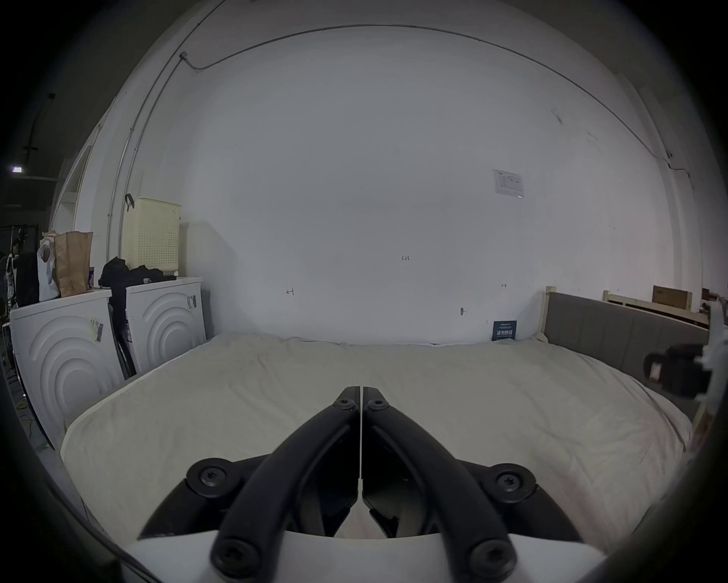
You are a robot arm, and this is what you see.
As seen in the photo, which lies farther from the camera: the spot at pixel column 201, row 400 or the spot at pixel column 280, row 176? The spot at pixel column 280, row 176 sits farther back.
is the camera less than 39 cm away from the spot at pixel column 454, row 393 nope
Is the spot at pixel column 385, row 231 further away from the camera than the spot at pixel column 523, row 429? yep
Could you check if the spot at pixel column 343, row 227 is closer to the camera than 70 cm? nope
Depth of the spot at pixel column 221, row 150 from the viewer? Maybe 111.4 cm.
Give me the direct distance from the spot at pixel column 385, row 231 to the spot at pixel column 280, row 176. About 72.6 cm, straight-line.
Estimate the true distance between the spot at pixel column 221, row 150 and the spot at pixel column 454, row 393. 196.1 cm or so.
